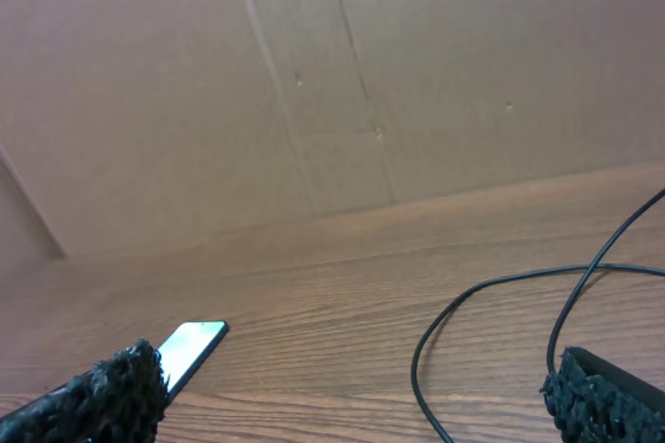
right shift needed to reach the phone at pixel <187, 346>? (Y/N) N
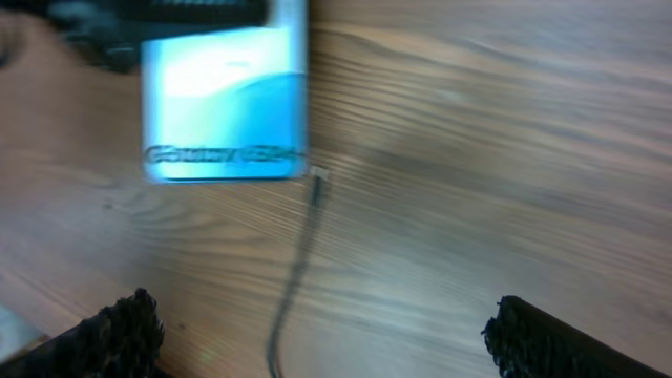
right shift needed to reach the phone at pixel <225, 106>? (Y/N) N
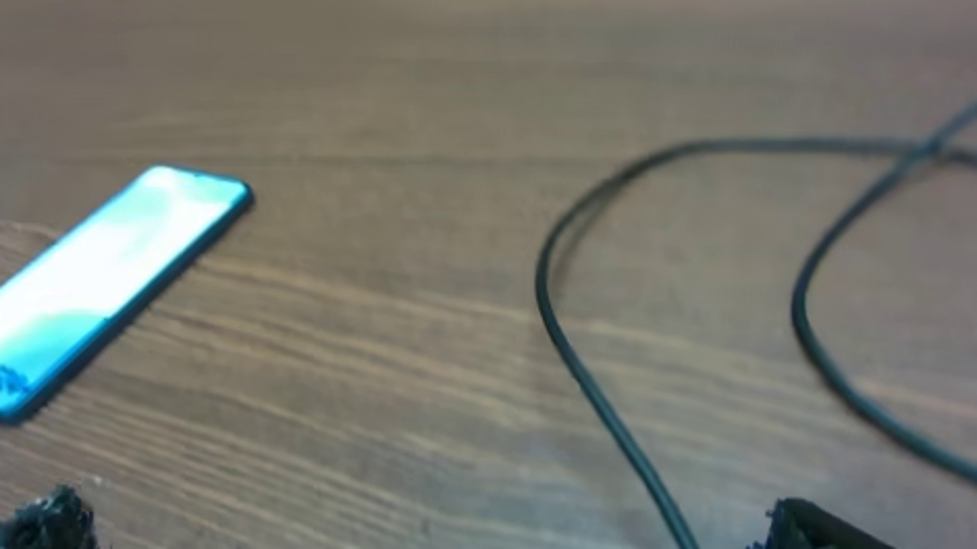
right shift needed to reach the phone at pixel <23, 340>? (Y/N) N
